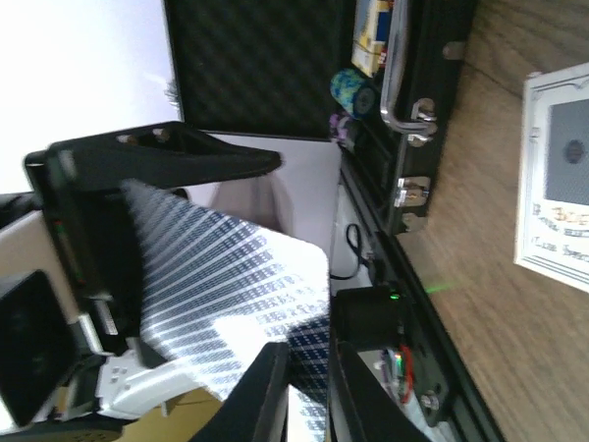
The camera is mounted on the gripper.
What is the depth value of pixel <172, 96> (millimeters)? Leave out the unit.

521

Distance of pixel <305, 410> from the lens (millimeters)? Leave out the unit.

92

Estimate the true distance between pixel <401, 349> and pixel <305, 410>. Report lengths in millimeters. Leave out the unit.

297

